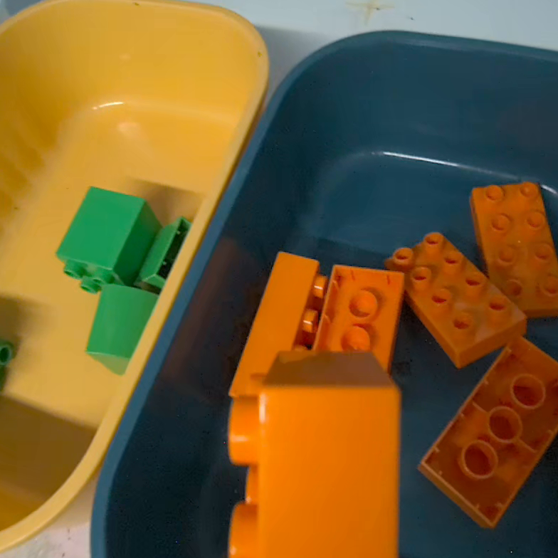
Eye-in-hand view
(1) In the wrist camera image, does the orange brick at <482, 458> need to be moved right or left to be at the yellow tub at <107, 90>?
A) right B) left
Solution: B
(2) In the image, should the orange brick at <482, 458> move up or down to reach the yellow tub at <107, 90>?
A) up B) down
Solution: A
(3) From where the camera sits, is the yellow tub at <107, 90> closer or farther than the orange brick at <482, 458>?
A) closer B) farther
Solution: B
